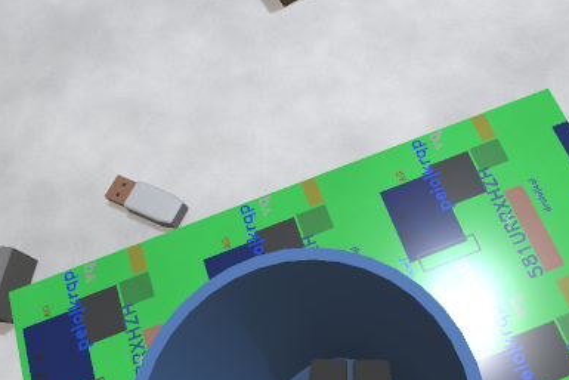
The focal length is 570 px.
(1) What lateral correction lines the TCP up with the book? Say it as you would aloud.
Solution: right: six centimetres
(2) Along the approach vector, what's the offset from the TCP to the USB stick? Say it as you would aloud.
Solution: fifteen centimetres
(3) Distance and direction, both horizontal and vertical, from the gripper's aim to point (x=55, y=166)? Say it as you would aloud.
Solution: left: fourteen centimetres, up: zero centimetres
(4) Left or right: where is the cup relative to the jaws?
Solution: left
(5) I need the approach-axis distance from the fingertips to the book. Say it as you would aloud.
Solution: ten centimetres
